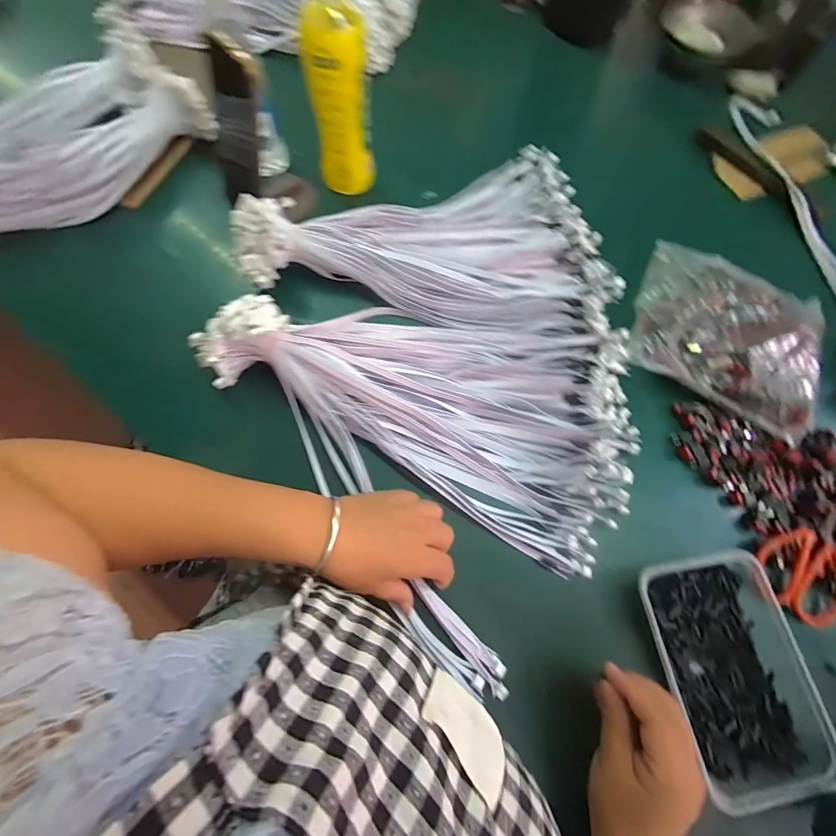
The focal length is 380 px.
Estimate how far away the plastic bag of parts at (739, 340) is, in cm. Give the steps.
Edge pixels: (635, 298), (819, 381)
True size ≈ 21.9 cm
Apparent size = sqrt((819 - 635)^2 + (381 - 298)^2) = 202 px
Depth = focal length * true size / apparent size = 380 * 21.9 / 202 = 41.2 cm
